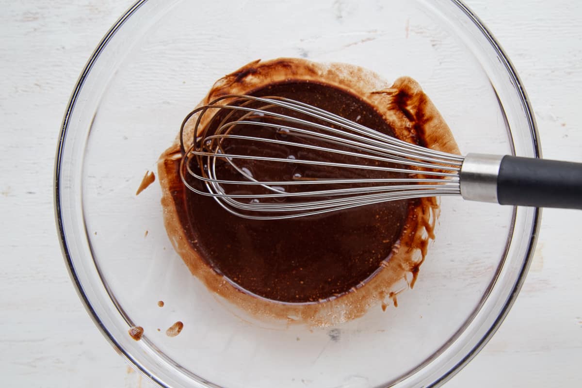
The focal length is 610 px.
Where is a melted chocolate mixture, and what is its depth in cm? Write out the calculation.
Location: (300, 239)
Endpoints: (242, 289), (380, 117)
Apparent span = √((380 - 242)² + (289 - 117)²) = 221 px
Physical span ≈ 13.6 cm
Distance from the camera = focal length · physical span / apparent span = 610 · 13.6 / 221 = 37.5 cm
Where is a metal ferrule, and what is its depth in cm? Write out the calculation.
Location: (480, 177)
Endpoints: (476, 200), (483, 153)
Apparent span = √((483 - 476)² + (200 - 153)²) = 48 px
Physical span ≈ 2.1 cm
Distance from the camera = focal length · physical span / apparent span = 610 · 2.1 / 48 = 26.7 cm
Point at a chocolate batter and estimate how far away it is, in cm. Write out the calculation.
Location: (316, 244)
Endpoints: (232, 302), (411, 79)
Apparent span = √((411 - 232)² + (302 - 79)²) = 286 px
Physical span ≈ 17.6 cm
Distance from the camera = focal length · physical span / apparent span = 610 · 17.6 / 286 = 37.5 cm
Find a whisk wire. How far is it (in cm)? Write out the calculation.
Location: (303, 138)
Endpoints: (182, 148), (457, 175)
Apparent span = √((457 - 182)² + (175 - 148)²) = 276 px
Physical span ≈ 16.1 cm
Distance from the camera = focal length · physical span / apparent span = 610 · 16.1 / 276 = 35.6 cm
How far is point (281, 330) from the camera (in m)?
0.365
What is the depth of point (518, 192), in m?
0.264
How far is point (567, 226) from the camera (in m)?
0.357
